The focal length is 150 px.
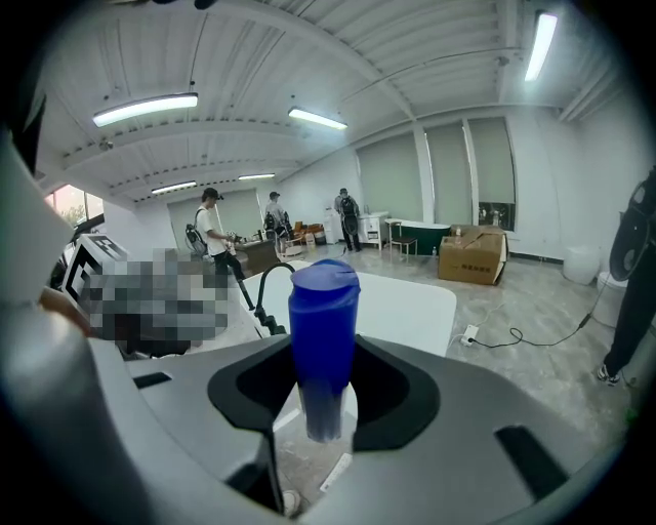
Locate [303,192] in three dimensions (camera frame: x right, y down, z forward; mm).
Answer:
(-956, -2468, 5493)

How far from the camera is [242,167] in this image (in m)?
3.631

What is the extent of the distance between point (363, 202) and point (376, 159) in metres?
1.168

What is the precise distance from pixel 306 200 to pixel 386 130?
11.641 feet

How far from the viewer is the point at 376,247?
146.23 inches

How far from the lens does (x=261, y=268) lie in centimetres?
240.1

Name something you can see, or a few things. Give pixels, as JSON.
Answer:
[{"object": "blue bottle", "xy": [323, 333]}]

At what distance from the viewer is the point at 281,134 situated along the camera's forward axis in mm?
2496

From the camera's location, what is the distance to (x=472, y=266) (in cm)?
150.3

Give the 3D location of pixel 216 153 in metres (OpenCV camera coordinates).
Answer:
(-2.603, -2.421, 2.681)

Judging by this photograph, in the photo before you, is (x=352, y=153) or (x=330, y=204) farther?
(x=330, y=204)

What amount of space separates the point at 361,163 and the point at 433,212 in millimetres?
2222

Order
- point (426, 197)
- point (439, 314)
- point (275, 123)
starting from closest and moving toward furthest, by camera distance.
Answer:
point (439, 314)
point (275, 123)
point (426, 197)

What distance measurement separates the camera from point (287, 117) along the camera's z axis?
7.238 feet

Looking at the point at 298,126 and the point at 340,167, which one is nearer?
the point at 298,126

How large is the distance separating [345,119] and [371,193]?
6.174 feet

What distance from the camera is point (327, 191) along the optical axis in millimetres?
4705

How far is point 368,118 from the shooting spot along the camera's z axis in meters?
2.565
